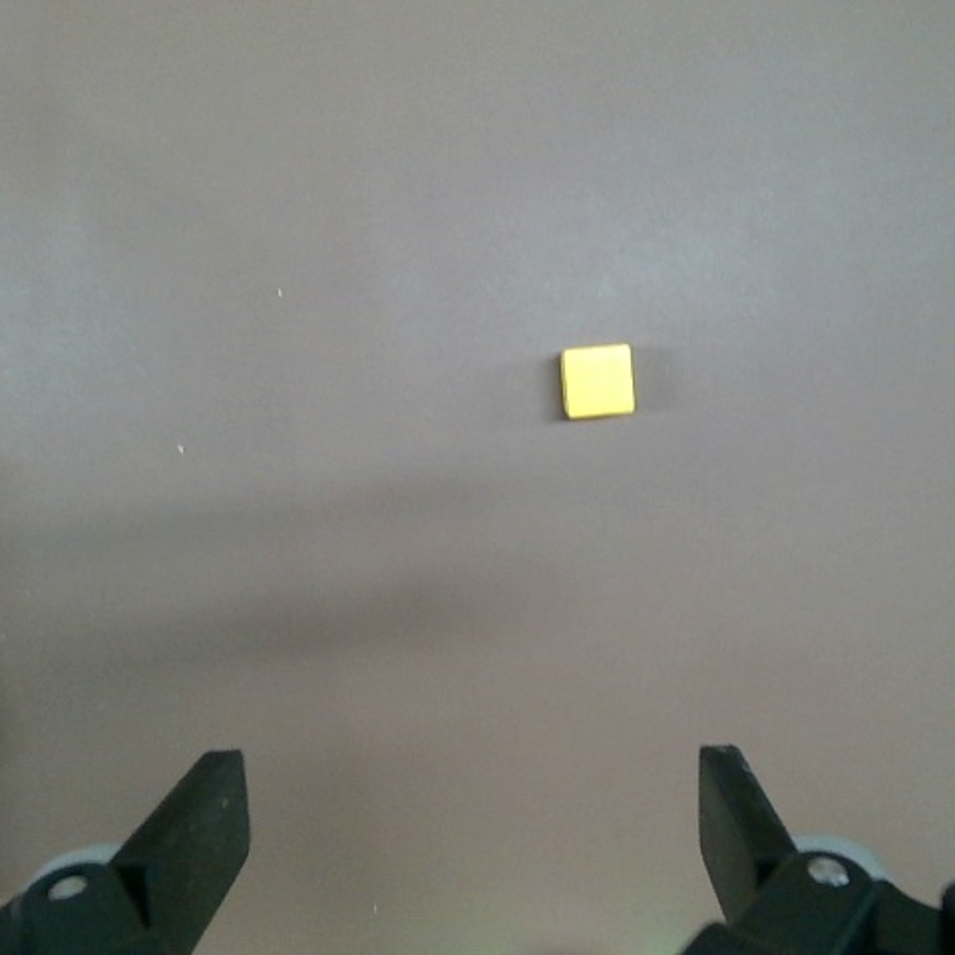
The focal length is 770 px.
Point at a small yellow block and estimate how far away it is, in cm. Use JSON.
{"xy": [595, 373], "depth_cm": 61.1}
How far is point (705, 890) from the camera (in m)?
0.698
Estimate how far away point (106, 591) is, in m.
0.655
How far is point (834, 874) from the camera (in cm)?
10.2
